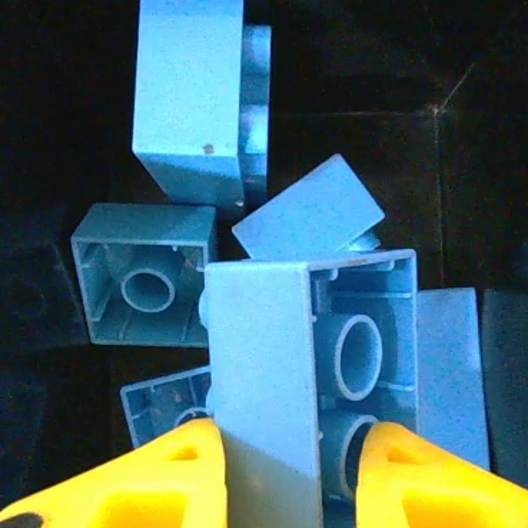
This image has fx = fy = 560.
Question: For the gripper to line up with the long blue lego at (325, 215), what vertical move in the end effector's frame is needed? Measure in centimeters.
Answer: up 2.2 cm

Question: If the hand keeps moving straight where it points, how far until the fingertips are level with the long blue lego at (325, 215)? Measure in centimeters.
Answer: 5.6 cm

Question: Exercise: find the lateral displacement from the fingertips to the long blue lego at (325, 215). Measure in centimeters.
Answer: right 0.7 cm

